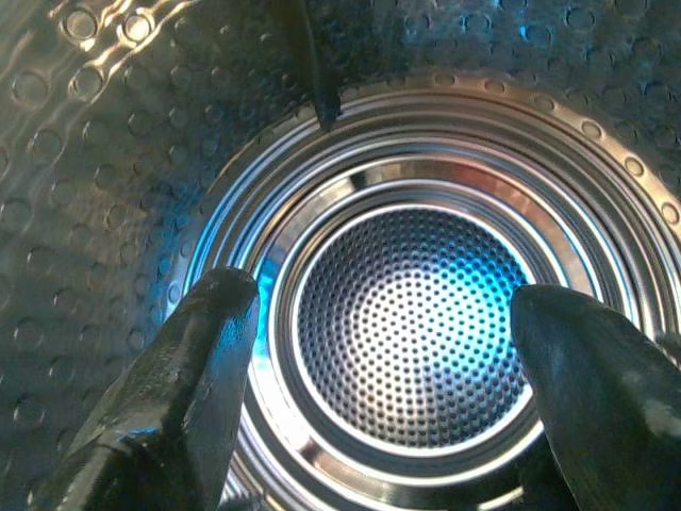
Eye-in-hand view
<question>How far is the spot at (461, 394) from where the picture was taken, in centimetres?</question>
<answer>49.7 cm</answer>
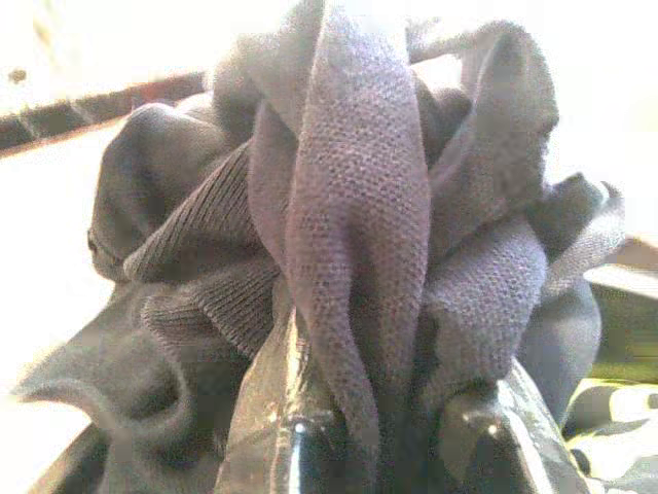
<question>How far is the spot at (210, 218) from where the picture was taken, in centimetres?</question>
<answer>8.4 cm</answer>
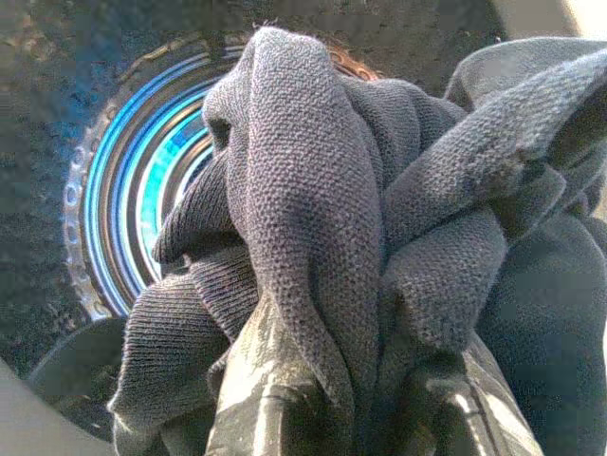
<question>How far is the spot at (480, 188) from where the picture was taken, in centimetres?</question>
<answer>6.0 cm</answer>
